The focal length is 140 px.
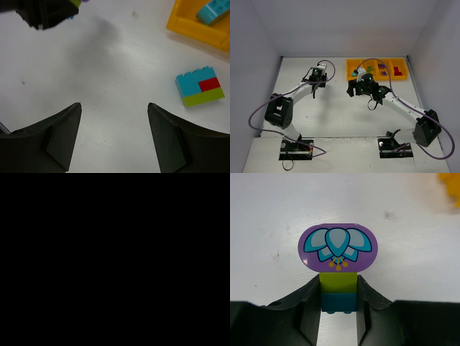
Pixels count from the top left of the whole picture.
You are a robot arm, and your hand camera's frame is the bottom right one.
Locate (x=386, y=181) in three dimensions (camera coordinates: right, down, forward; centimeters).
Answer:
(6.7, -12.5, 21.8)

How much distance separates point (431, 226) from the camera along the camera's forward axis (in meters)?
0.22

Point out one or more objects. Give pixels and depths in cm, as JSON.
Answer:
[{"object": "table", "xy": [402, 256], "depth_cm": 22.2}]

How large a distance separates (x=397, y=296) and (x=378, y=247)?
0.276 ft

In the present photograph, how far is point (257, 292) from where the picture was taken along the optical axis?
23.2cm

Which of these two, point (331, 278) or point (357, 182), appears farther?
point (357, 182)

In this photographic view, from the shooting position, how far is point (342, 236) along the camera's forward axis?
0.11 meters

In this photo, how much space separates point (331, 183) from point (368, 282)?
0.17m

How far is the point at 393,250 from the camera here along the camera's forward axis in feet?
0.73

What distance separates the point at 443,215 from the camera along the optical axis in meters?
0.22

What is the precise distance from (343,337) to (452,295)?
188 mm

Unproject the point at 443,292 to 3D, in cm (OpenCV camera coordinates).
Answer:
(16.0, 4.8, 22.2)

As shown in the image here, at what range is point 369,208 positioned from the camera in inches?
8.67

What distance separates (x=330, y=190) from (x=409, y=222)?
0.14 meters

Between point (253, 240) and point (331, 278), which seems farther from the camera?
point (253, 240)

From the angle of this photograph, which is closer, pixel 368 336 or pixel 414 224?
pixel 368 336

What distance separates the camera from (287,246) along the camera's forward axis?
0.23m

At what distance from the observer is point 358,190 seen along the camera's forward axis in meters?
0.22
